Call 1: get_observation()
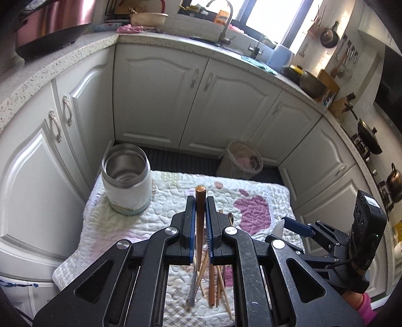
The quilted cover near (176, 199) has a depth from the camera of 36.2 cm.
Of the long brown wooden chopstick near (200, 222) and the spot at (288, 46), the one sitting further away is the spot at (288, 46).
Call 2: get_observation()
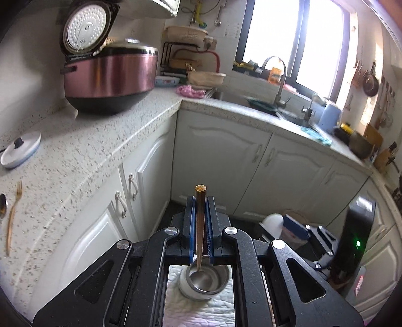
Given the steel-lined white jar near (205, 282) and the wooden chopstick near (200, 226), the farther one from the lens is the steel-lined white jar.
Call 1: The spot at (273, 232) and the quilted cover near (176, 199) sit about 23.9 cm from each other.
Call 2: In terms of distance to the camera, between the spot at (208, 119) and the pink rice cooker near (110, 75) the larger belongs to the spot at (208, 119).
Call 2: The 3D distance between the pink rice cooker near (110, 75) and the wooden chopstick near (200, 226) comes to 39.9 cm.
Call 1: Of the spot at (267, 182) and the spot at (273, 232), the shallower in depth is the spot at (273, 232).
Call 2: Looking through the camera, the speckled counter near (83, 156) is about 24.1 cm away.
